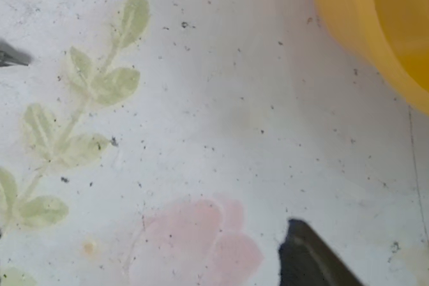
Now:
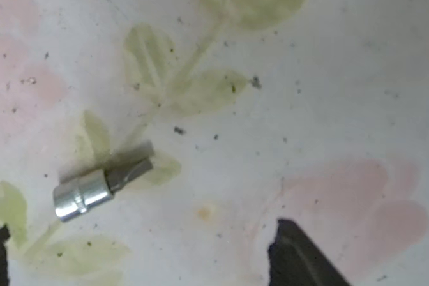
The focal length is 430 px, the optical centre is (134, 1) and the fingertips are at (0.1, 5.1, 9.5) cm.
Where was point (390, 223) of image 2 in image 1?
[230, 254]
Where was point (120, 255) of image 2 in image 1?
out of view
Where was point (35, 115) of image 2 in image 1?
out of view
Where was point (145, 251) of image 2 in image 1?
[47, 282]
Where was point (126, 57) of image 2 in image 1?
[25, 126]
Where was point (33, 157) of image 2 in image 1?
out of view
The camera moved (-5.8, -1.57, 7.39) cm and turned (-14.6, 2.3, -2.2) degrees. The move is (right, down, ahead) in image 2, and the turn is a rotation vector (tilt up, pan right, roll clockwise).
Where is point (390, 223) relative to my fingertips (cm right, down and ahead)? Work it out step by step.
Same point in image 1: (230, 254)
Lens distortion: small
Without the rotation = (230, 254) rotated by (14.6, -2.3, 2.2) degrees = (196, 125)
Shift in x = 196 − 390 = -194 px
Pixels from centre = 196 − 134 = 62 px
Depth = (focal length × move right − pixels from centre × move ahead) / shift = (430 × (-5.8) − 62 × 7.39) / (-194) = (-2494 − 458.18) / (-194) = -2952.18 / (-194) = 15.2 cm
Right of the camera ≈ 9.1 cm
Down from the camera ≈ 7.3 cm
Offset = (right, down, depth) − fingertips = (9.1, 7.3, 15.2) − (0.1, 5.1, 9.5) = (9.0, 2.2, 5.7) cm
Between the fingers? no
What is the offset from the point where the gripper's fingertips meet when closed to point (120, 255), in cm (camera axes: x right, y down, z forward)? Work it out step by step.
Same point in image 1: out of view, so can't triangulate
Depth by eye ≈ 15.4 cm
Right of the camera ≈ -0.5 cm
Down from the camera ≈ 8.5 cm
Offset = (right, down, depth) − fingertips = (-0.5, 8.5, 15.4) − (0.1, 5.1, 9.5) = (-0.6, 3.4, 5.9) cm
Between the fingers? no
